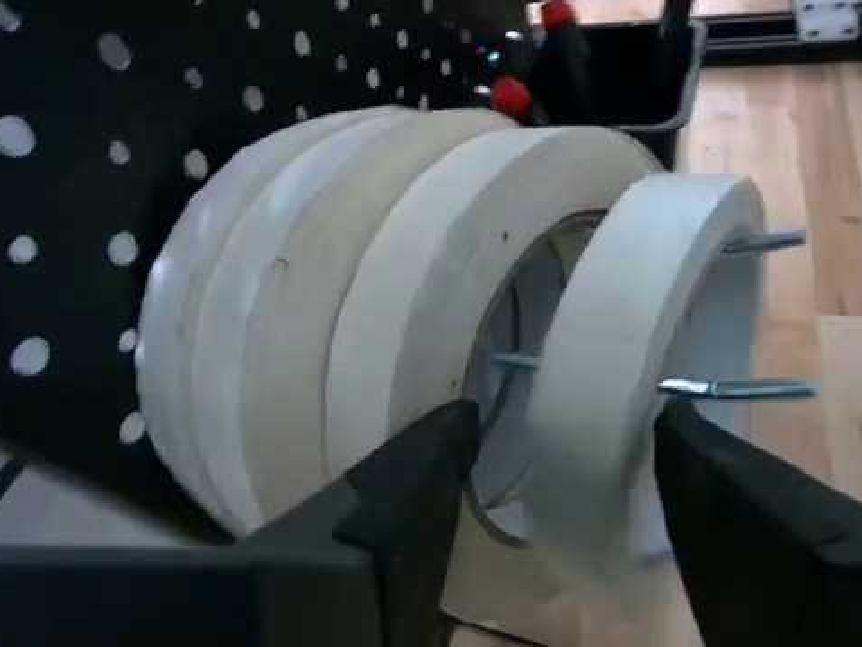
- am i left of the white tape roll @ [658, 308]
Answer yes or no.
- Yes.
